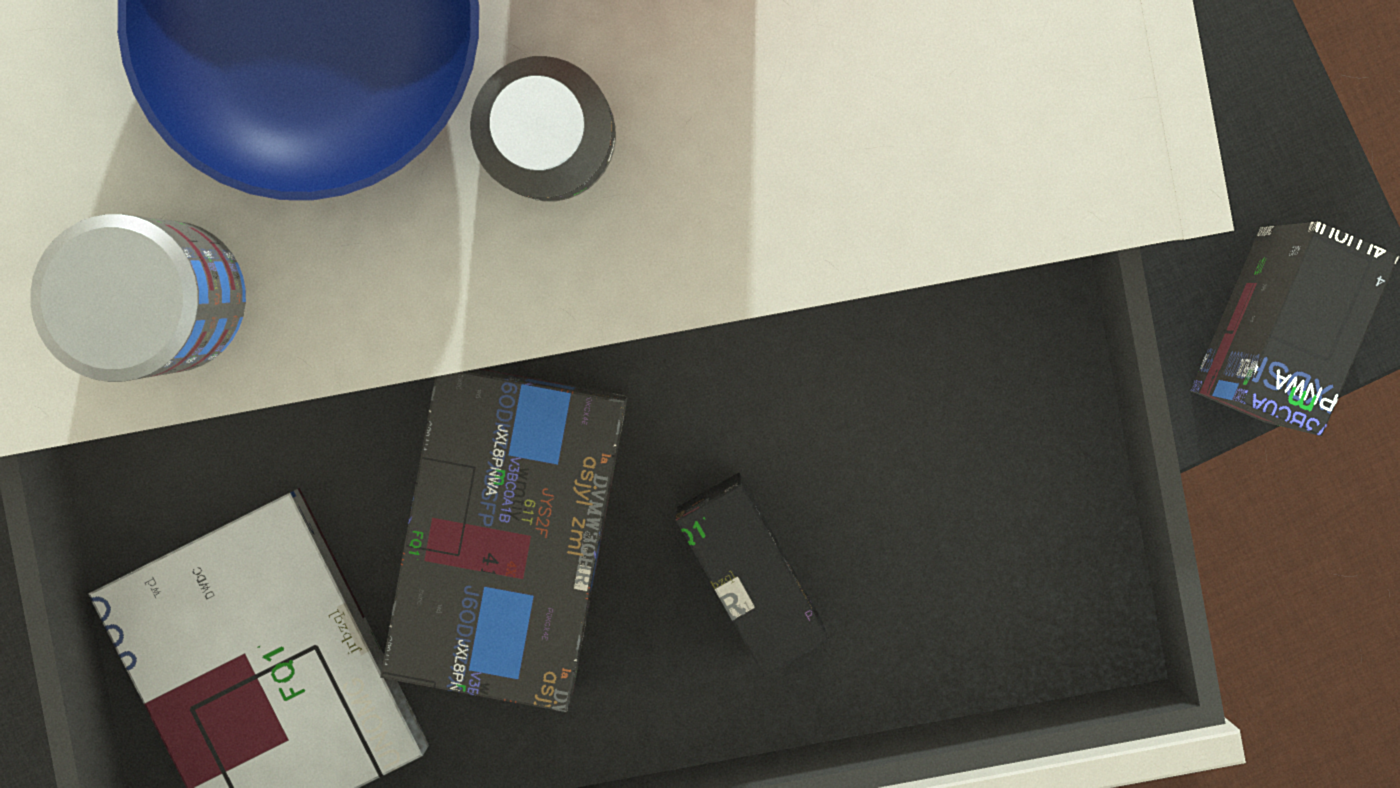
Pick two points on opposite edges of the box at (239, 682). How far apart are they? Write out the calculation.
Actual size ≈ 8.9 cm
Endpoints: (155, 725), (365, 619)
Apparent size = √((365 - 155)² + (725 - 619)²) = 235 px
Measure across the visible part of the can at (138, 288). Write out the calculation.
Actual size ≈ 5.1 cm
Endpoints: (138, 216), (138, 378)
Apparent size = 378 - 216 = 162 px
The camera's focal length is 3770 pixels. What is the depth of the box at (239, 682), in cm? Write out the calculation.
Distance from the camera = focal length × actual size / apparent size = 3770 × 8.9 / 235 = 142.8 cm
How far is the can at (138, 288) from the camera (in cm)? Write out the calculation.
Distance from the camera = focal length × actual size / apparent size = 3770 × 5.1 / 162 = 118.7 cm
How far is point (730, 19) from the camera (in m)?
1.32
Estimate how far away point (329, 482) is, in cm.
146.1
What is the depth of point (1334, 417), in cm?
259.8
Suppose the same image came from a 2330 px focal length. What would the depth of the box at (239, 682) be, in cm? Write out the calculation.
Distance from the camera = focal length × actual size / apparent size = 2330 × 8.9 / 235 = 88.2 cm
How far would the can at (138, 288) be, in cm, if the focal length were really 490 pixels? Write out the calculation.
Distance from the camera = focal length × actual size / apparent size = 490 × 5.1 / 162 = 15.4 cm
